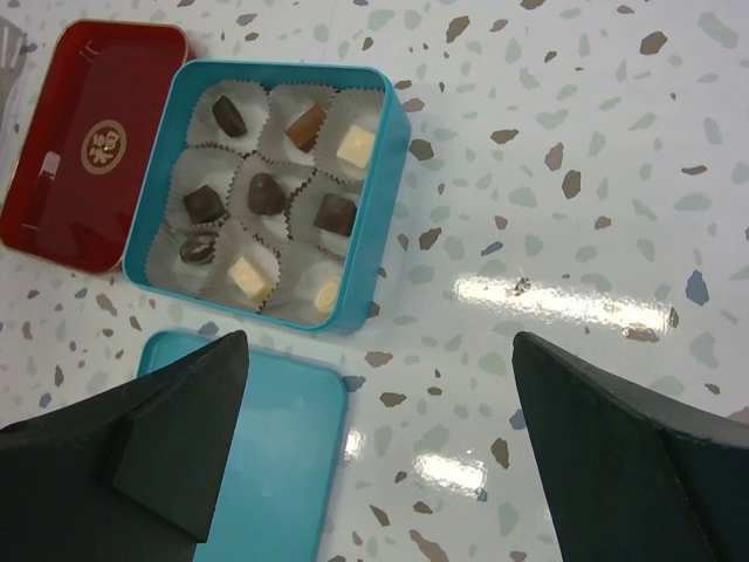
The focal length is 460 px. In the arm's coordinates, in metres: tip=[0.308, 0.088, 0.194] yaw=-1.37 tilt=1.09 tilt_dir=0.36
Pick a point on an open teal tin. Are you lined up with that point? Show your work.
Open teal tin: pixel (391, 176)
Going straight down, the gripper lands at: (459, 362)
Error right in the picture ≈ -0.041 m
Error up in the picture ≈ 0.133 m
Picture right, in the arm's axes = (cos(yaw), sin(yaw)) = (cos(-1.37), sin(-1.37)) = (0.199, -0.980)
Picture up, in the arm's axes = (-sin(yaw), cos(yaw)) = (0.980, 0.199)
Move = error right × picture right + error up × picture up = -0.041 × (0.199, -0.980) + 0.133 × (0.980, 0.199) = (0.122, 0.067) m
Goal = tip + move = (0.308, 0.088) + (0.122, 0.067) = (0.430, 0.155) m
Distance to move = √(0.122² + 0.067²) = 0.139 m
Lined up (within 0.02 m)? 0.139 ≥ 0.02, so no
